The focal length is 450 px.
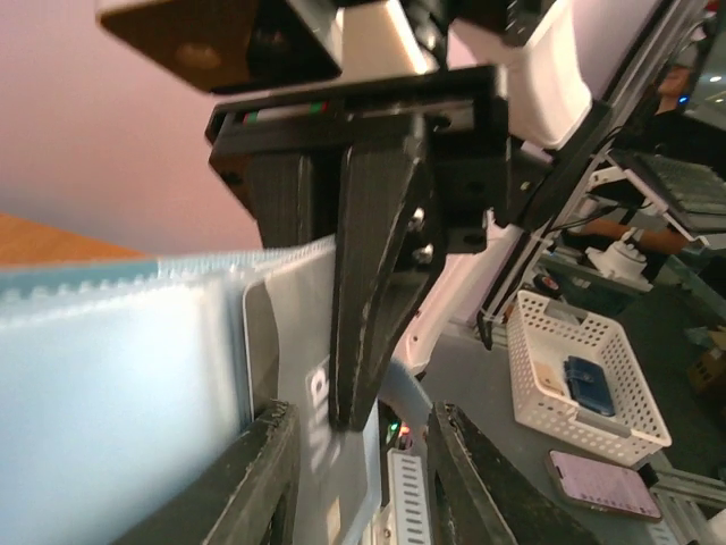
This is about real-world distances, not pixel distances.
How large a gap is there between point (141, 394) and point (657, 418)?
80.9 centimetres

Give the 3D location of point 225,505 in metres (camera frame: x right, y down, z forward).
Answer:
(-0.018, 0.032, 0.060)

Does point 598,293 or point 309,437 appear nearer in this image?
point 309,437

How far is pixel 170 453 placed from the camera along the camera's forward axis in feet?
0.222

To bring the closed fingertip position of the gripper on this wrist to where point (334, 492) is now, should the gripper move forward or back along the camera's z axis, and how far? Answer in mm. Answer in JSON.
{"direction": "forward", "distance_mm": 23}

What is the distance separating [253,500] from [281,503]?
0.022m

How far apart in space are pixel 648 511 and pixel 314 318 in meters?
0.731

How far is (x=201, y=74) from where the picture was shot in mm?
109

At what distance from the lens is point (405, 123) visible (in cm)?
12.6

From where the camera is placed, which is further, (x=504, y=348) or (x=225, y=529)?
(x=504, y=348)

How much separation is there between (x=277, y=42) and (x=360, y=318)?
69 millimetres

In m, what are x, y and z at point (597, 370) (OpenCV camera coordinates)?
(0.447, 0.191, 0.828)

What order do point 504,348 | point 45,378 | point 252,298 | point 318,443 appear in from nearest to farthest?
point 45,378 < point 252,298 < point 318,443 < point 504,348

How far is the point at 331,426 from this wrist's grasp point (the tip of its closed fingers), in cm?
2.7

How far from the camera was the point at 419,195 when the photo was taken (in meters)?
0.128

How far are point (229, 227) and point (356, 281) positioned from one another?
2.233ft

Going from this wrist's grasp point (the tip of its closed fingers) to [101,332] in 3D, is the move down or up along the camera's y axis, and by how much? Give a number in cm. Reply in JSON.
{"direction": "up", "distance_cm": 2.5}

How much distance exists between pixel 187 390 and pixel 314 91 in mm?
104

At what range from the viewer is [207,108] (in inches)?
25.85

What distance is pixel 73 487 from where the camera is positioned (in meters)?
0.054

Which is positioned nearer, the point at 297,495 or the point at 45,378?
the point at 45,378

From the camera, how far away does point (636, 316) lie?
3.158m

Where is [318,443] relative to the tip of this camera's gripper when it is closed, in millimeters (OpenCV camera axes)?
(-11, 10, 17)

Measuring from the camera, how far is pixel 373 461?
0.492 ft

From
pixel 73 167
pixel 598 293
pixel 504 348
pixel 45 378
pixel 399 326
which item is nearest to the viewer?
pixel 45 378

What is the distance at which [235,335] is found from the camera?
3.48 inches

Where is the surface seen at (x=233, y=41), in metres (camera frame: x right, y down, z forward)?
(-0.028, -0.050, 0.097)
